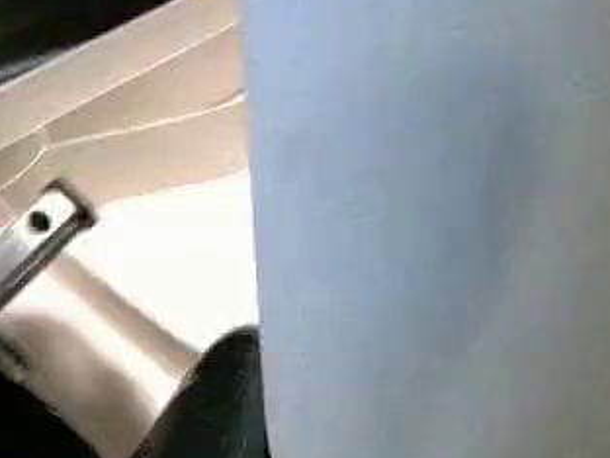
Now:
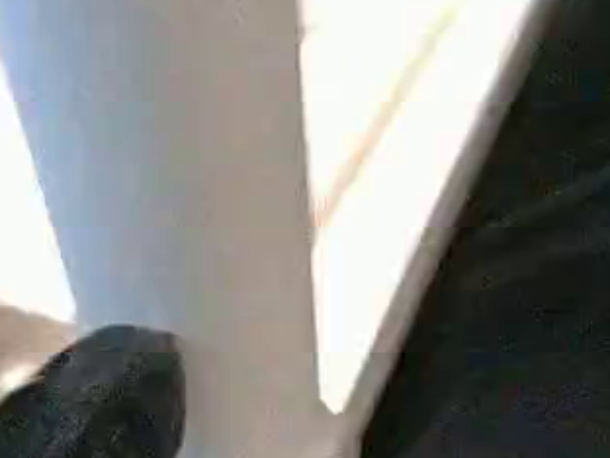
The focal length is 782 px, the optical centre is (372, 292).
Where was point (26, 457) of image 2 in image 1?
on the gripper
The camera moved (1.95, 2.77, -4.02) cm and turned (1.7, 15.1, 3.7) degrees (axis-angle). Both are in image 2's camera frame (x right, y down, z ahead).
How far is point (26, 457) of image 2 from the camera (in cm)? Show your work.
Match in image 1: it moves with the camera, so can't triangulate
Depth by eye ~ 6.8 cm
